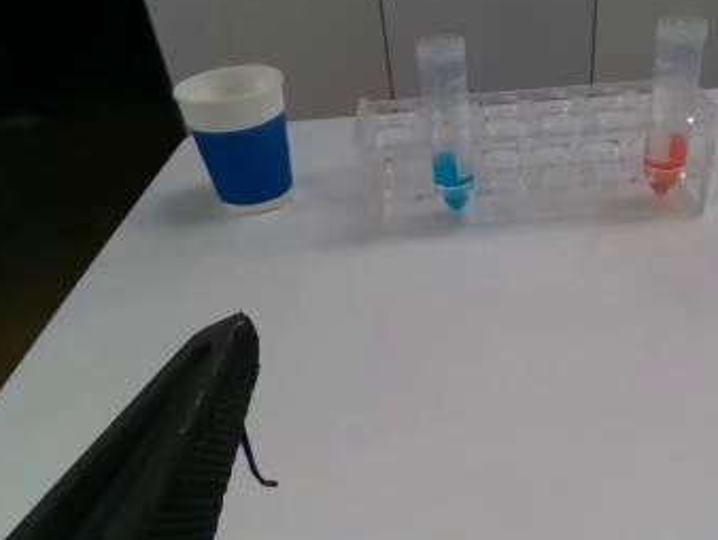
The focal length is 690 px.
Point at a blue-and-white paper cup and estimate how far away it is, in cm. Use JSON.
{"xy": [232, 100], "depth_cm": 46.7}
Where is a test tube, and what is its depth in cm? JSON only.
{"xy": [445, 47], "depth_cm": 44.1}
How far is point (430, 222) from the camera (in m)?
0.49
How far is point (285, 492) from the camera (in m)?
0.32
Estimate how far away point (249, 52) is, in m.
1.24
